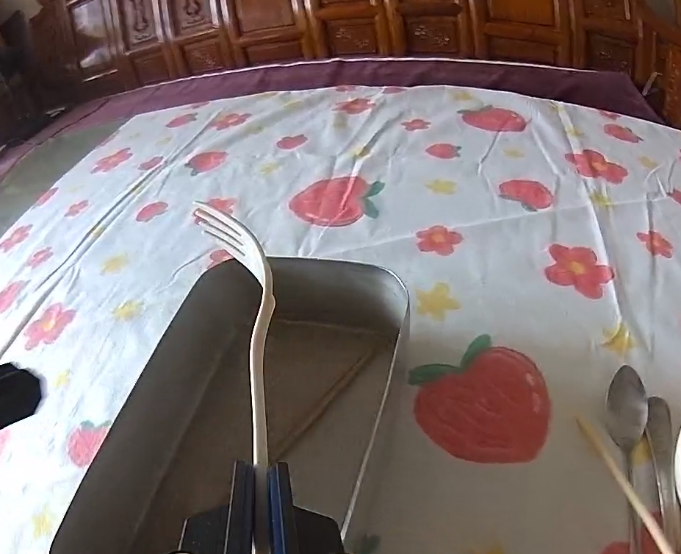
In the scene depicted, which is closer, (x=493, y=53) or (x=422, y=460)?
(x=422, y=460)

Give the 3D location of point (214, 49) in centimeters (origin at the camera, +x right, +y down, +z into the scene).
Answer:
(-35.9, -74.1, 127.8)

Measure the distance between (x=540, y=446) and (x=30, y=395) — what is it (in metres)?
0.239

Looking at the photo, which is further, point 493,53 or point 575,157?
point 493,53

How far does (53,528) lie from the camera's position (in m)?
0.195

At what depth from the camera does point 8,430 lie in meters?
0.252

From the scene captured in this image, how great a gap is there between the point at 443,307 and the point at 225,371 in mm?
144

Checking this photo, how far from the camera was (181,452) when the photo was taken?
22.8 cm

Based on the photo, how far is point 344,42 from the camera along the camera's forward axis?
116.6 centimetres

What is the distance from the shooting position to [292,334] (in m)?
0.283

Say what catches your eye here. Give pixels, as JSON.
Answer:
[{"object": "white fork", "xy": [260, 341]}]

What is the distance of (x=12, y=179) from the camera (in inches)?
26.51

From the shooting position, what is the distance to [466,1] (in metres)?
1.001

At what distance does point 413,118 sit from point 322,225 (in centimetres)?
22.8

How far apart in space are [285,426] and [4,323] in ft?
1.035

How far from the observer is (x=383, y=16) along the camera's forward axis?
1.090 m

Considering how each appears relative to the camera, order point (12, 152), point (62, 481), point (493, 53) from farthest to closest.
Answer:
point (12, 152) > point (493, 53) > point (62, 481)

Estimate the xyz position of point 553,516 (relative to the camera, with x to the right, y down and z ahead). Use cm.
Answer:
(10.9, 10.7, 18.1)
